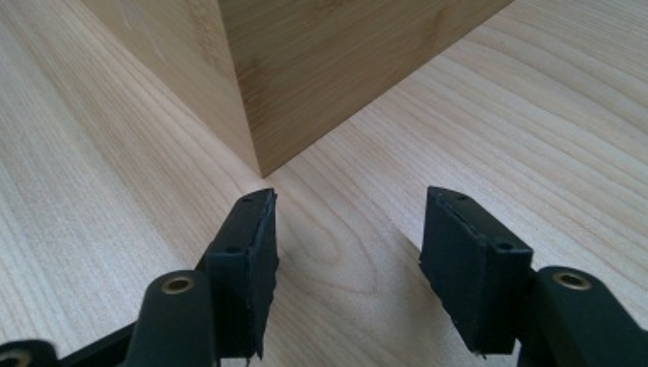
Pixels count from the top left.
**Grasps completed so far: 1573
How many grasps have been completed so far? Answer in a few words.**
1573 grasps

**How far is the box seen at (317, 55) from where the picture was taken in inches?**
4.0 inches

**Compared with the point at (630, 265), is the point at (194, 124) closer to the camera?**
No

**What's the depth of the point at (208, 63) in this frame in inches?**
3.8 inches

**The point at (630, 265) to the box seen at (317, 55), how far in inches?**
4.3 inches

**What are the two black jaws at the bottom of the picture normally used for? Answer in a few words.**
Gripping and holding objects

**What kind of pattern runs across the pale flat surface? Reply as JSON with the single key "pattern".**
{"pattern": "wood grain"}

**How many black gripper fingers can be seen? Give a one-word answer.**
Two

